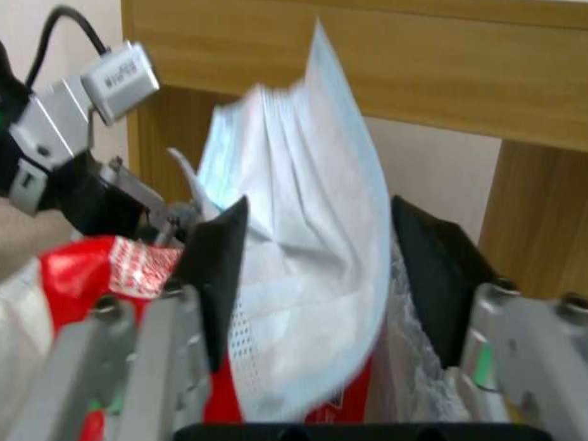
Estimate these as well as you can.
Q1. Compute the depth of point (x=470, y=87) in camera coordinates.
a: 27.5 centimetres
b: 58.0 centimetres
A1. a

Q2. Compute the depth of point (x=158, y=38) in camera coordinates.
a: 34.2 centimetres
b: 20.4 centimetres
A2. a

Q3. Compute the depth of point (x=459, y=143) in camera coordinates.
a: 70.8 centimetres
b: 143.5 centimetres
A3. a

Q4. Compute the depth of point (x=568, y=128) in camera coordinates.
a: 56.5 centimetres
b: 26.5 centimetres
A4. b

